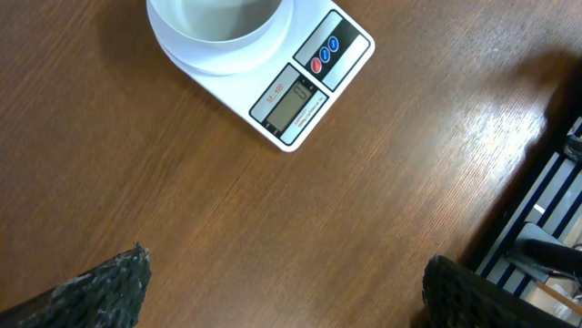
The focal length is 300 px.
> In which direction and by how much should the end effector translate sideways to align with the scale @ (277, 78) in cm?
left: 1.4
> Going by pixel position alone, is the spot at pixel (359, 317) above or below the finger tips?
Below
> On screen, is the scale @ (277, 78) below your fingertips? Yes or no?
No
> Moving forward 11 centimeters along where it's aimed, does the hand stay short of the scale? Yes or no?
Yes
